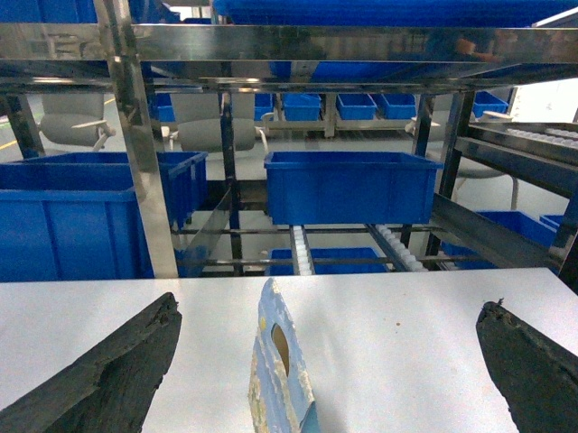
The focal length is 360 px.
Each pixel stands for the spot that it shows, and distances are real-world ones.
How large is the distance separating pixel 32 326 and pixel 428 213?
88.4 centimetres

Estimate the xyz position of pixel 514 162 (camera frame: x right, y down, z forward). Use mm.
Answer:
(532, -150, 880)

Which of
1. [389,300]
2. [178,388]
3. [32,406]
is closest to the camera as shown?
[32,406]

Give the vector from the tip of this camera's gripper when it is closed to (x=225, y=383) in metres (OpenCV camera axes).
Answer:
(-0.088, 0.156, 0.302)

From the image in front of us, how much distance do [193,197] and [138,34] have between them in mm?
654

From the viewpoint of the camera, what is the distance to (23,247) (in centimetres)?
61.0

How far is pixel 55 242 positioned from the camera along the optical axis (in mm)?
608

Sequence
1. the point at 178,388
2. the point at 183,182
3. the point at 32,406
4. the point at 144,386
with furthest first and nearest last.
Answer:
the point at 183,182
the point at 178,388
the point at 144,386
the point at 32,406

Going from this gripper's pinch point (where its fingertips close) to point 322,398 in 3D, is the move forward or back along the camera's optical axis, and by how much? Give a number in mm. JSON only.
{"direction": "forward", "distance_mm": 283}

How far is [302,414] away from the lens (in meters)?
0.23

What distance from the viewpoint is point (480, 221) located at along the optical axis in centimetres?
87.2

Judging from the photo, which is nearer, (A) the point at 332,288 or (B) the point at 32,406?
(B) the point at 32,406

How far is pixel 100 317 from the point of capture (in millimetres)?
493

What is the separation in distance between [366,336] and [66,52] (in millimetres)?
495

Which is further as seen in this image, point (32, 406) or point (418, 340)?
point (418, 340)

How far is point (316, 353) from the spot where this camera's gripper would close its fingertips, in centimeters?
36.5

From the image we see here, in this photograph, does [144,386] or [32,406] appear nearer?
[32,406]

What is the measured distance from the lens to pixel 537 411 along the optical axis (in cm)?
7.9

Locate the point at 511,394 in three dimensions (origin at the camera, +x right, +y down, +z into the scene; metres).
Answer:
(0.052, 0.041, 0.087)

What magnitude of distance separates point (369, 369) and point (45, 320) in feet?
1.43

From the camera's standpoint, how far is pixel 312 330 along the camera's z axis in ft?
1.56

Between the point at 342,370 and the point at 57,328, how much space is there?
0.38m

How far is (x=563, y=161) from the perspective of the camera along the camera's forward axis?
0.77 metres

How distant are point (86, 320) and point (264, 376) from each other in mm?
308

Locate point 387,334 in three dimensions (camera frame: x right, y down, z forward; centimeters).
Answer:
(11.8, 14.3, 46.8)

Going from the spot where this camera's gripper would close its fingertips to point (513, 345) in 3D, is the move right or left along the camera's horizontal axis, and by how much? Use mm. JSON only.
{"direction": "right", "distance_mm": 42}

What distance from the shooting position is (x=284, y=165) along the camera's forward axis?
0.92 m
